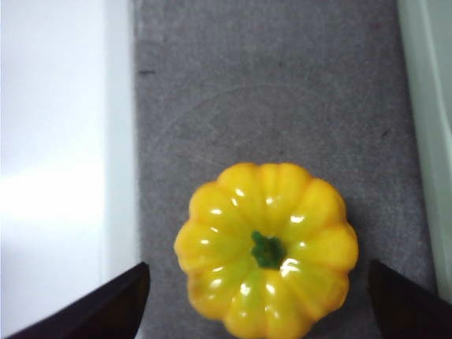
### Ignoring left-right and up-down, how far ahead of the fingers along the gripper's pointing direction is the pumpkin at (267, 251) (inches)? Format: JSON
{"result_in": 0.4}

